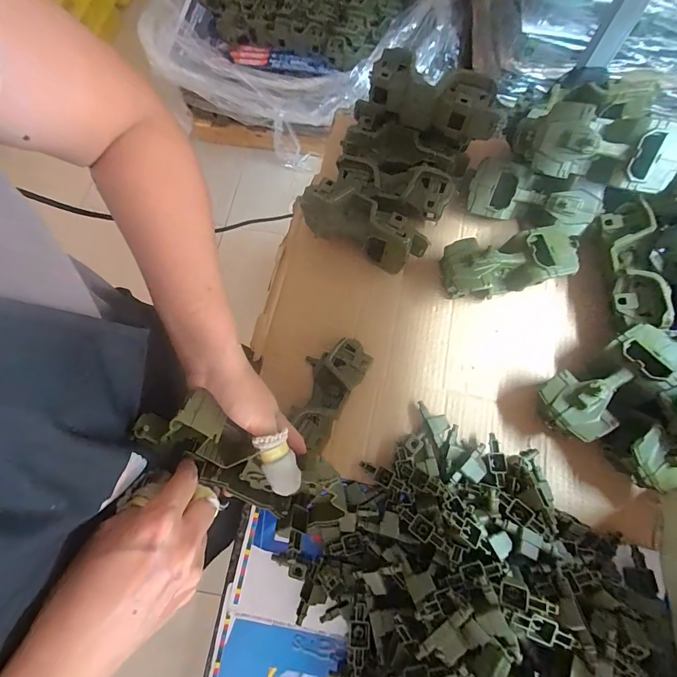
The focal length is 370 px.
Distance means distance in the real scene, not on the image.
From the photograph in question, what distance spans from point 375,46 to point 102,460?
4.519 ft

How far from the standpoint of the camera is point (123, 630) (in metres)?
0.191

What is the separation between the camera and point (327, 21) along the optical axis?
121.7 cm

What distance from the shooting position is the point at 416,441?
0.448m

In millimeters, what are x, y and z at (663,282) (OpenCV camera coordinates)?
(396, -69, 447)

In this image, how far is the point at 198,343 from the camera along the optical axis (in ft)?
0.916

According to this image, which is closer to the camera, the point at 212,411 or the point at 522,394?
the point at 212,411

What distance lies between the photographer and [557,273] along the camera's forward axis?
485 millimetres

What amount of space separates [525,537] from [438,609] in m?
0.113

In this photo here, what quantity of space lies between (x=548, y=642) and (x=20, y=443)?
41.8 centimetres

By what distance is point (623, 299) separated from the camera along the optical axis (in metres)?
0.471

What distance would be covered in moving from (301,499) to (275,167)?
5.007ft

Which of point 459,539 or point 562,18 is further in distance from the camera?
point 562,18

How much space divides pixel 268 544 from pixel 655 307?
0.550 metres

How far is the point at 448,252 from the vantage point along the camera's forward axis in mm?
503

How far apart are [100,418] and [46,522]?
0.052 m

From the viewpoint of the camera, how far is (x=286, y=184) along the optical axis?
1.609 meters

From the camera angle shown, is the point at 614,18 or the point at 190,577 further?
the point at 614,18

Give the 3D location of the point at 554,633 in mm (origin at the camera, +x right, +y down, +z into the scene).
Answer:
(188, 256, 319)

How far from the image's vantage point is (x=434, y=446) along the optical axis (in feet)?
1.478

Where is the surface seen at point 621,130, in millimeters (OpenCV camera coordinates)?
(347, -254, 449)

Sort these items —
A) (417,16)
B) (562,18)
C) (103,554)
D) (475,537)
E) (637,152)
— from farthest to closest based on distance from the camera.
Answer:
(417,16)
(562,18)
(637,152)
(475,537)
(103,554)

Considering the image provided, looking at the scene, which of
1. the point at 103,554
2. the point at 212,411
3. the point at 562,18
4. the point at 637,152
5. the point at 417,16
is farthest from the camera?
the point at 417,16
